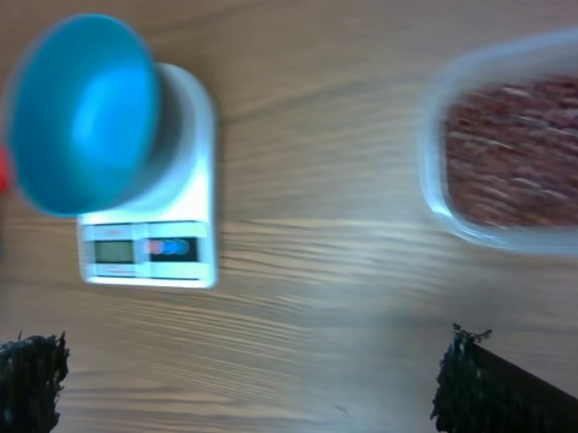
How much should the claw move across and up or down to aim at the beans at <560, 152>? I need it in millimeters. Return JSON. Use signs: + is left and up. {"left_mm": -179, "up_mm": 10}
